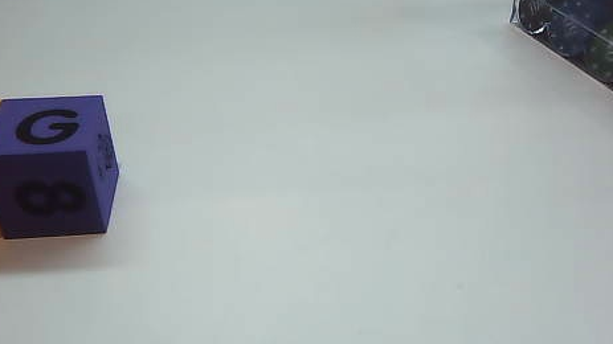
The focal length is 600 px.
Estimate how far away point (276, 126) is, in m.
0.377
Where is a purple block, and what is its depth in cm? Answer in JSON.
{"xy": [45, 160], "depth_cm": 27.1}
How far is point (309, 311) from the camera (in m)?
0.260
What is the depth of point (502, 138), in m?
0.364
